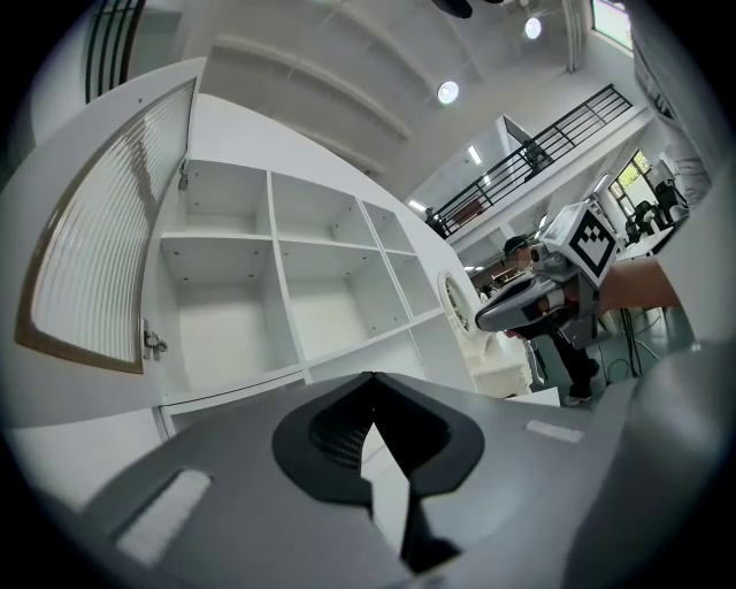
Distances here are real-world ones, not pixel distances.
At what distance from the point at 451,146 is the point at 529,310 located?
5366mm

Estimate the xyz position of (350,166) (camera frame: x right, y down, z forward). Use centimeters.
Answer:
(-18.8, -123.1, 146.9)

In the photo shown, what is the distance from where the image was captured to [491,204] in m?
3.104

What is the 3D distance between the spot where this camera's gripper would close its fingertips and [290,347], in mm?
300

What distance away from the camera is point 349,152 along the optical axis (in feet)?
12.028

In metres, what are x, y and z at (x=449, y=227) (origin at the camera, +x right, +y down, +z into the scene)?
(1.984, -1.627, 3.963)

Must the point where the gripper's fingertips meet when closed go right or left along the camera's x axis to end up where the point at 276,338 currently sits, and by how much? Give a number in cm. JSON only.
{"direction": "left", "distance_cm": 25.5}

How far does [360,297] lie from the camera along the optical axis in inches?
29.87

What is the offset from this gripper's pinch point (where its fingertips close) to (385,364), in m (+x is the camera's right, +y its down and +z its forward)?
(0.065, 0.270, 0.634)

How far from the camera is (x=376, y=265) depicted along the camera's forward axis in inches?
26.66

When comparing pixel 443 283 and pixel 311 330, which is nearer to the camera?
pixel 311 330

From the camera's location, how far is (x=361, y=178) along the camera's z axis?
4.876ft

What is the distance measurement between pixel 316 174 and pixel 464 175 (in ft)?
18.197

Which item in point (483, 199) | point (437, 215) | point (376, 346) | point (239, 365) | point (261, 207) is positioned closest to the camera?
point (239, 365)

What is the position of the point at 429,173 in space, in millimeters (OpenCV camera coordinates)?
(1645, -3275, 4077)

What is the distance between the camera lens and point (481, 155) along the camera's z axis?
378.9 centimetres

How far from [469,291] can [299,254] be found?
6.977ft

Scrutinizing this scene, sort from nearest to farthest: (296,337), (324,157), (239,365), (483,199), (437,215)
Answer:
1. (296,337)
2. (239,365)
3. (324,157)
4. (483,199)
5. (437,215)

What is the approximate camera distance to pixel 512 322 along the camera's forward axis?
16.7cm

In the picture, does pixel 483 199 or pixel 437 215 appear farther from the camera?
pixel 437 215

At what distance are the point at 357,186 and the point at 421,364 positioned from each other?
4.628ft

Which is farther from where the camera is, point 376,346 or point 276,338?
point 376,346

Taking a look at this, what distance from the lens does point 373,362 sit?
70.6 cm

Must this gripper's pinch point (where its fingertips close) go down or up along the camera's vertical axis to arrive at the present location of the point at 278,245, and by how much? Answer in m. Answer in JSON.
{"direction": "up", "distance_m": 0.175}

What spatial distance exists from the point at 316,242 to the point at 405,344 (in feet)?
2.197

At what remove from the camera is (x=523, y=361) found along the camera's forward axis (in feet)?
2.697

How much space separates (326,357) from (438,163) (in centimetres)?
535.2
